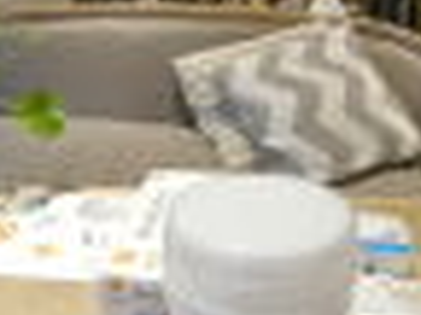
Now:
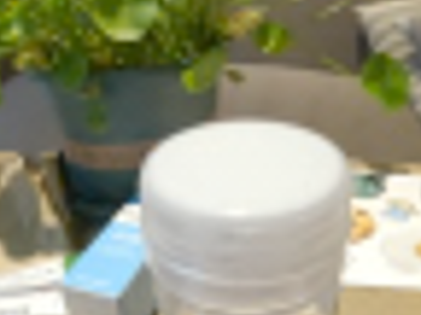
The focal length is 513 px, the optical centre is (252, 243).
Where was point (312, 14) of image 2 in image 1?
[134, 69]
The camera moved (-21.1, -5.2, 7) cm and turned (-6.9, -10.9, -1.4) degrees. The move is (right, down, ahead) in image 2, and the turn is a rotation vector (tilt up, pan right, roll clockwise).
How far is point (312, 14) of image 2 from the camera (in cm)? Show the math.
Match in image 1: (134, 69)
Lens distortion: too large to triangulate
Depth: about 120.7 cm
